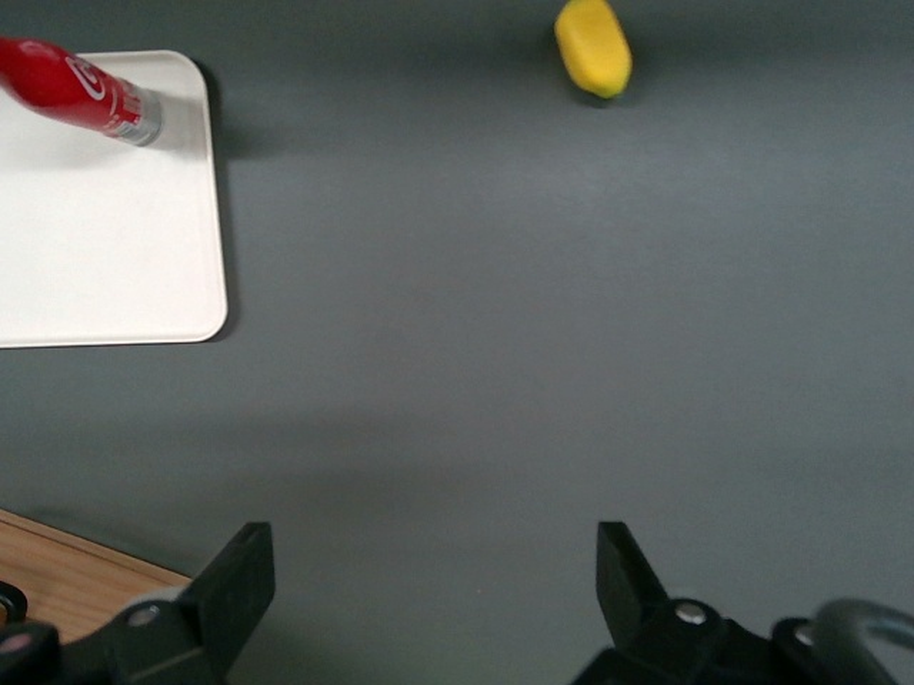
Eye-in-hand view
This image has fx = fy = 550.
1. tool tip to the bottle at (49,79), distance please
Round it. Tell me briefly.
Measured from the fingertips, the bottle at (49,79) is 44cm away.
